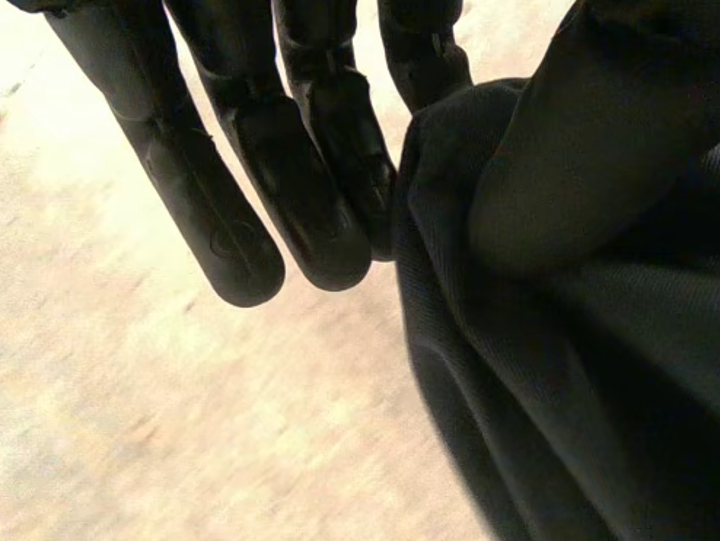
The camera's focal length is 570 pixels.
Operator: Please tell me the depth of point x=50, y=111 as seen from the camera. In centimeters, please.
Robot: 64.4 centimeters
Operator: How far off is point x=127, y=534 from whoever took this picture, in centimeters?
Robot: 59.5 centimeters
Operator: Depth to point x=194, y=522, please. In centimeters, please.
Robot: 60.5 centimeters
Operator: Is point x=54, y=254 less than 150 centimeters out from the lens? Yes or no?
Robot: yes
